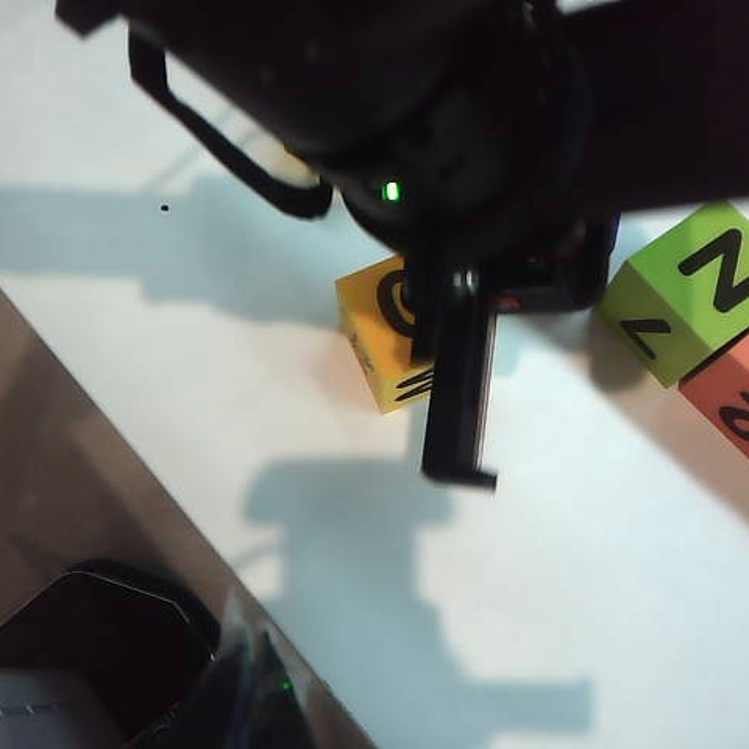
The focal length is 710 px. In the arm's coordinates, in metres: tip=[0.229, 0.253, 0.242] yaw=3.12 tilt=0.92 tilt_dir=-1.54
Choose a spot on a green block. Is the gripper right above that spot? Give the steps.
Green block: pixel (699, 284)
Going straight down, the gripper lands at: (336, 645)
Error right in the image ≈ 0.145 m
Error up in the image ≈ 0.136 m
Image right, in the arm's axes = (cos(yaw), sin(yaw)) = (cos(3.12), sin(3.12)) = (-1.000, 0.022)
Image up, in the arm's axes = (-sin(yaw), cos(yaw)) = (-0.022, -1.000)
Move = error right * image right + error up * image up = 0.145 * (-1.000, 0.022) + 0.136 * (-0.022, -1.000) = (-0.148, -0.133) m
Target = tip + move = (0.229, 0.253) + (-0.148, -0.133) = (0.081, 0.120) m
Length of the move = sqrt((-0.148)^2 + (-0.133)^2) = 0.199 m
Lined up (within 0.02 m)? 0.199 >= 0.02, so no
